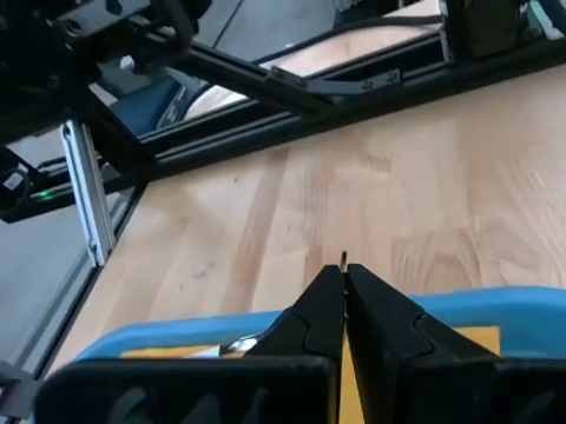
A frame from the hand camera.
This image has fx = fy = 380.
Seen from the camera, the surface at (138, 258) lies at a depth of 0.35 m.
Comparing the surface at (323, 81) and the surface at (464, 297), the smaller distance from the camera belongs to the surface at (464, 297).
The distance from the surface at (138, 258) to the surface at (323, 81) is 0.23 m.
Of the surface at (435, 382) and the surface at (146, 120), the camera is closer to the surface at (435, 382).
In this image, the depth of the surface at (561, 223) is roughly 0.18 m.
The distance between the lens and the surface at (543, 318) is 0.15 m.
